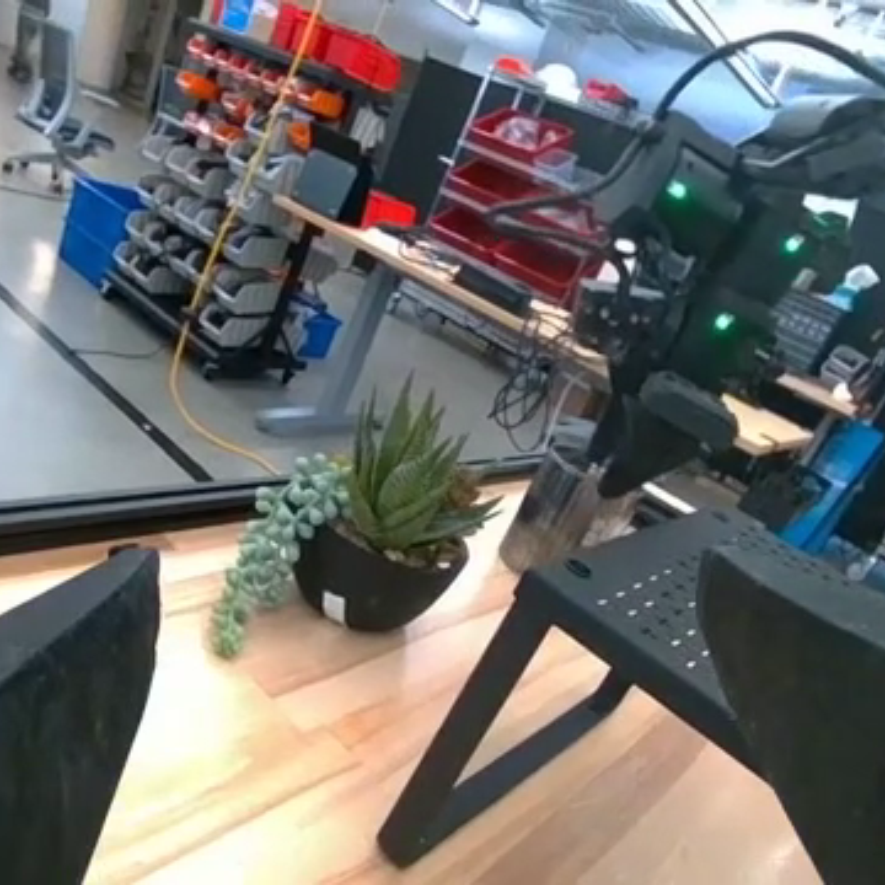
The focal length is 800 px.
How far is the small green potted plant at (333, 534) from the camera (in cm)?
44.4
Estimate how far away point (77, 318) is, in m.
3.28
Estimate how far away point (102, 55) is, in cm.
485.6
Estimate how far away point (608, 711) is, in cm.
45.1
